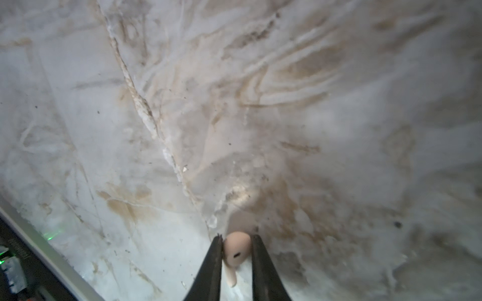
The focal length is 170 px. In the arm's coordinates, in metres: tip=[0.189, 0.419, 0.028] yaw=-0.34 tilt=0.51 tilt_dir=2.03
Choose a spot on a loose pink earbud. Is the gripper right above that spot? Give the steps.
Loose pink earbud: pixel (235, 246)
Spot straight below the gripper: (236, 243)
Error right in the picture ≈ -0.001 m
Error up in the picture ≈ -0.001 m
Picture right, in the arm's axes = (cos(yaw), sin(yaw)) = (cos(-0.34), sin(-0.34)) = (0.943, -0.333)
Picture up, in the arm's axes = (-sin(yaw), cos(yaw)) = (0.333, 0.943)
Move = error right × picture right + error up × picture up = -0.001 × (0.943, -0.333) + (-0.001) × (0.333, 0.943) = (-0.001, -0.001) m
Target = tip + move = (0.189, 0.419) + (-0.001, -0.001) = (0.188, 0.418) m
Length of the move = √((-0.001)² + (-0.001)²) = 0.001 m
Lined up (within 0.02 m)? 0.001 < 0.02, so yes
